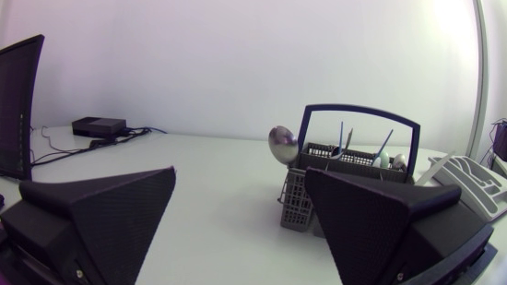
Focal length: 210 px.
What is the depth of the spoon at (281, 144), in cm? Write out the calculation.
Actual size: about 4.3 cm
Opposite edges: (271, 150), (295, 138)
Size in pixels = sqrt((295 - 271)^2 + (150 - 138)^2) = 27 px
Depth = focal length * actual size / size in pixels = 210 * 4.3 / 27 = 33.4 cm
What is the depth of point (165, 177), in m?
0.10
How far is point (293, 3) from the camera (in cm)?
68.4
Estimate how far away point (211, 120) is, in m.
0.81
